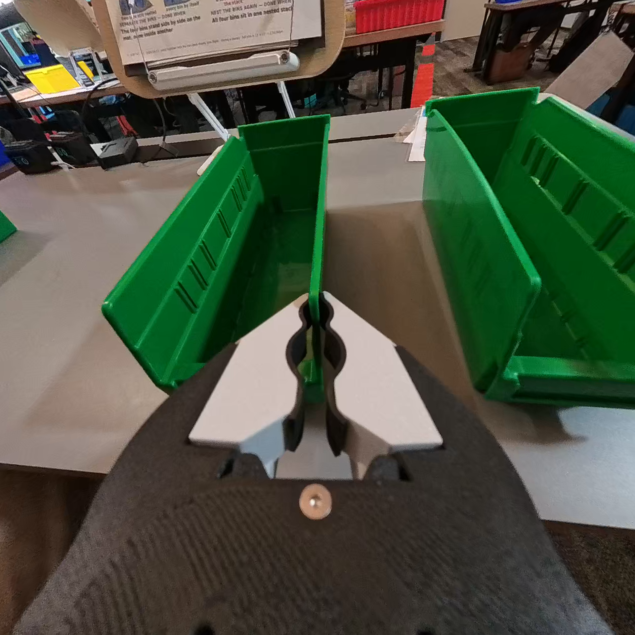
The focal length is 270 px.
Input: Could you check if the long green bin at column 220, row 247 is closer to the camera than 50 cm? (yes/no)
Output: Yes.
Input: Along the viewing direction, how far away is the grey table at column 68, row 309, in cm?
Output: Approx. 29.0 cm.
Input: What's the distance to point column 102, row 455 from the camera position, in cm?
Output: Approx. 18.4 cm.
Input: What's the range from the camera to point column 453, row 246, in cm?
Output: Approx. 21.8 cm.
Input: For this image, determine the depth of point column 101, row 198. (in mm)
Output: Approx. 482 mm.
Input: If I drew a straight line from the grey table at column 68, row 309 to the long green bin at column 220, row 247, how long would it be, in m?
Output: Approx. 0.203 m.
